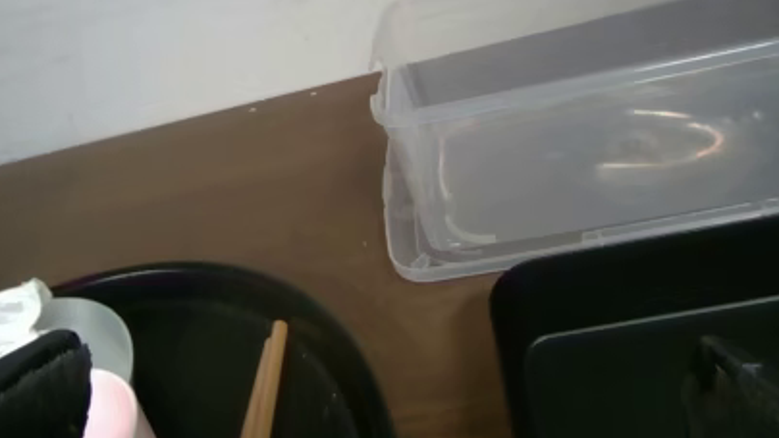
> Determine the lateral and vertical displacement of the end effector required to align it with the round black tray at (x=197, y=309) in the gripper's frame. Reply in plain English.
The in-plane displacement from the gripper axis to the round black tray at (x=197, y=309) amounts to 11 cm to the left and 18 cm down.
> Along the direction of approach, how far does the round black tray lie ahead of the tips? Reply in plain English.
The remaining forward travel before the fingers are even with the round black tray is 23 cm.
